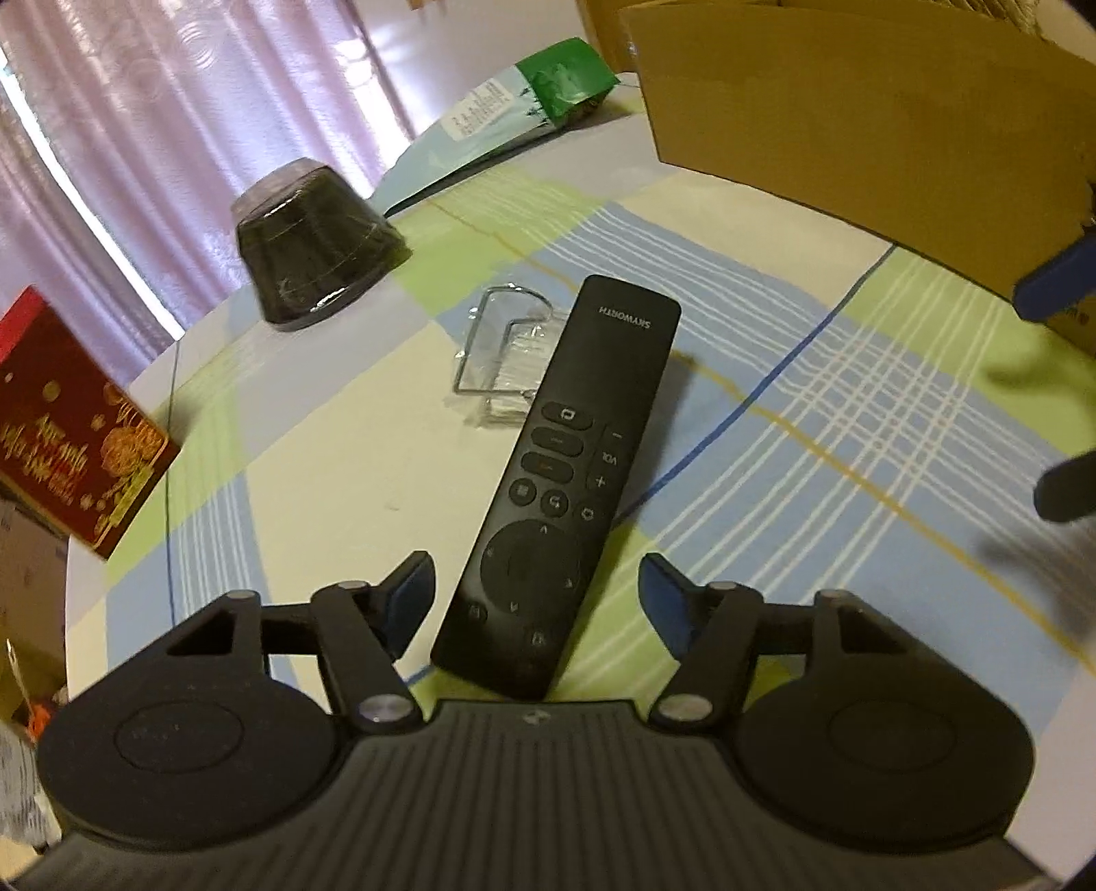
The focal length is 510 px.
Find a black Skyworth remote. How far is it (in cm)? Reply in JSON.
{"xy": [534, 558], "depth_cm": 15.8}
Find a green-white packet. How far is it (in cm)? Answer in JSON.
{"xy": [553, 88], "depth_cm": 40.4}
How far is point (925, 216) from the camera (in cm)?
19.2
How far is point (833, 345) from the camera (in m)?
0.197
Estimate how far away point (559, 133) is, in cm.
43.9
